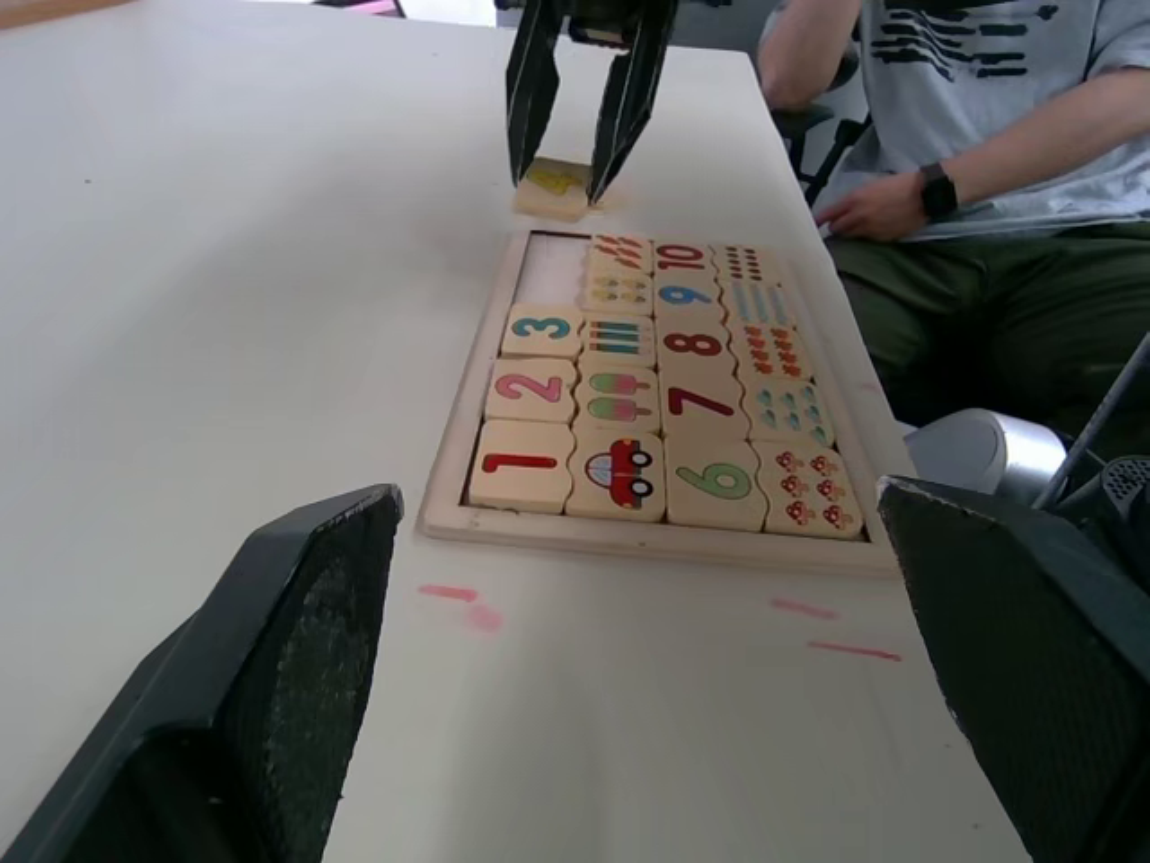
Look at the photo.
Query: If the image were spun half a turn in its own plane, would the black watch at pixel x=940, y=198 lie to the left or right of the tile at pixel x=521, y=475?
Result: left
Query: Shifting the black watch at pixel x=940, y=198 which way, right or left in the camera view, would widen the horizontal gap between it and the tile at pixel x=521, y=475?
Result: right
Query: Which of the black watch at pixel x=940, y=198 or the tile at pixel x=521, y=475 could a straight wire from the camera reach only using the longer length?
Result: the black watch
